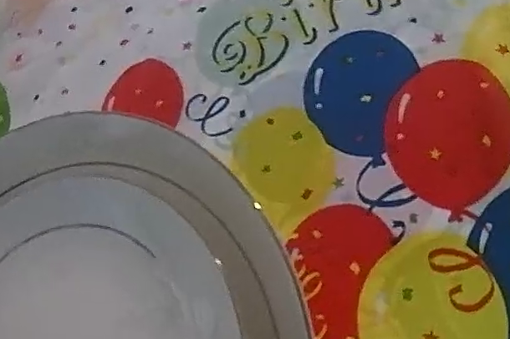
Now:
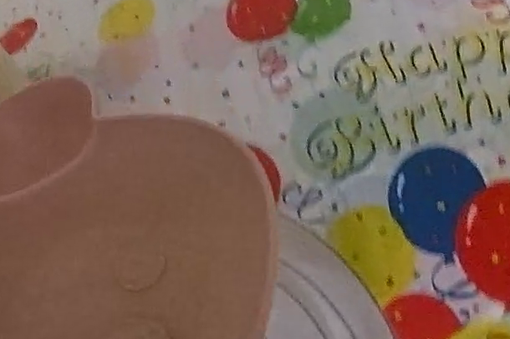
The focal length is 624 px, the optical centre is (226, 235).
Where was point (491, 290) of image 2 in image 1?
[431, 193]
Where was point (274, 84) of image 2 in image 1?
out of view
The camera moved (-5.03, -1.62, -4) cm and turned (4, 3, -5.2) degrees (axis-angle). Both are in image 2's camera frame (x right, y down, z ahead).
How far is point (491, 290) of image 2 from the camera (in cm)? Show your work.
Same point in image 1: (431, 193)
Lens distortion: too large to triangulate
Estimated depth ≈ 23.1 cm
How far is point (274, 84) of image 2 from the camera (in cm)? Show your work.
Same point in image 1: out of view, so can't triangulate
Estimated depth ≈ 31.4 cm
